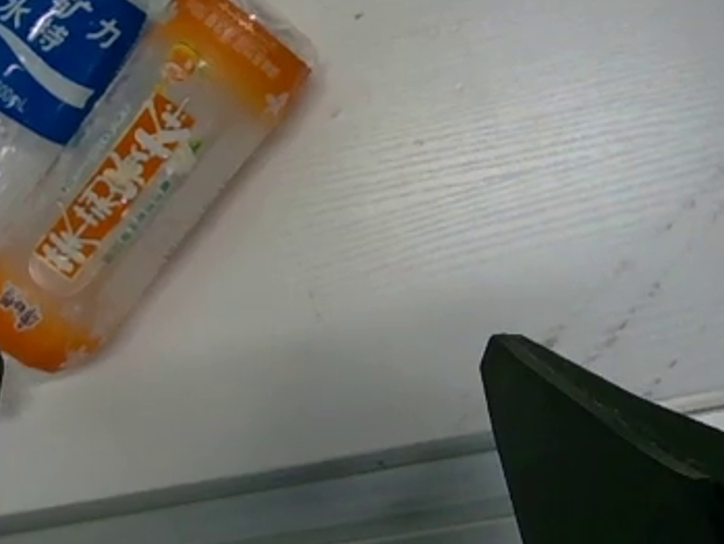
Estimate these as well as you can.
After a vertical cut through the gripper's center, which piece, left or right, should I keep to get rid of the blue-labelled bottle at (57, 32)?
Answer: right
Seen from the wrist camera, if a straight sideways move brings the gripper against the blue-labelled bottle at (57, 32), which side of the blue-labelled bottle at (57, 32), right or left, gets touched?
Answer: right
